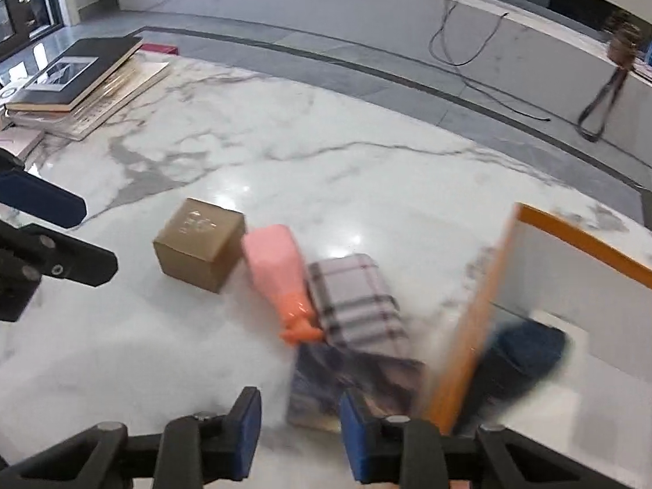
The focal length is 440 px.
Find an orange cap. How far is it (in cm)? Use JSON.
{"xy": [295, 308], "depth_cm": 32.2}
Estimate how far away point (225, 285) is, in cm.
37.0
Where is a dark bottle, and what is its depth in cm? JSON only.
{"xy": [519, 357], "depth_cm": 17.9}
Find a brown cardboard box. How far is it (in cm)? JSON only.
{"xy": [199, 242], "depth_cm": 34.1}
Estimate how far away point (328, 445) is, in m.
0.292
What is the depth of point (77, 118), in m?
0.506
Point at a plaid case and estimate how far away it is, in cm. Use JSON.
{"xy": [356, 305], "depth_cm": 33.4}
